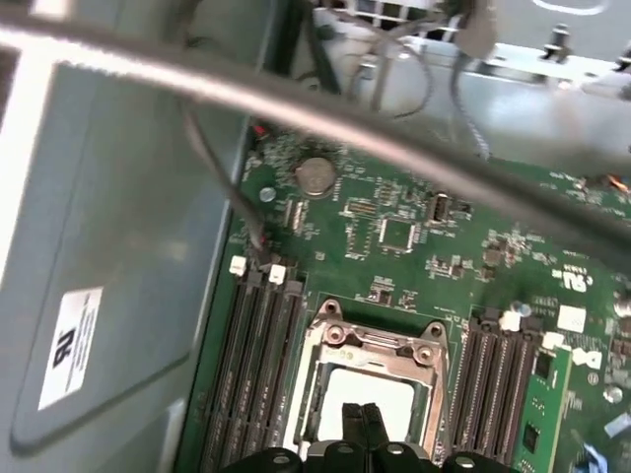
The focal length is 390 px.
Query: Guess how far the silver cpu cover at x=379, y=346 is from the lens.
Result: Around 19.8 cm.
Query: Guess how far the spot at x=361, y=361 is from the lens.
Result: Around 19.6 cm.
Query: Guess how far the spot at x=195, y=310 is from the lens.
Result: Around 19.6 cm.
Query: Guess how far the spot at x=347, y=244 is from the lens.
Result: Around 20.8 cm.
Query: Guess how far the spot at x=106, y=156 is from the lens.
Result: Around 10.1 cm.
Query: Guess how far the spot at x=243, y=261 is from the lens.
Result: Around 19.3 cm.
